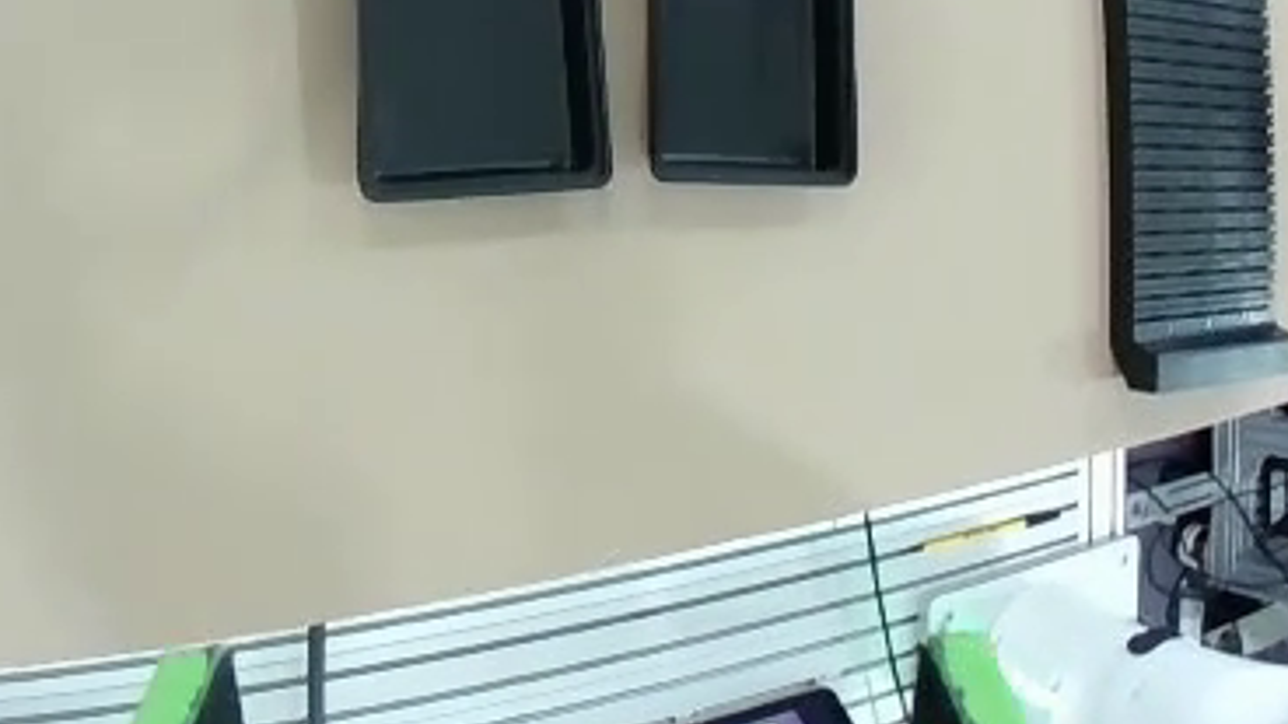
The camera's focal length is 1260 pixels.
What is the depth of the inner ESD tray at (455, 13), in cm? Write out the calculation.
True size ≈ 13.0 cm
Endpoints: (358, 18), (596, 8)
Size in the image = √((596 − 358)² + (18 − 8)²) = 238 px
Distance = focal length × true size / size in the image = 1260 × 13.0 / 238 = 68.8 cm
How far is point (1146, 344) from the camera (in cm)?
85.0
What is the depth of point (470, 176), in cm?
64.9
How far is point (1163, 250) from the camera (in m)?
0.860
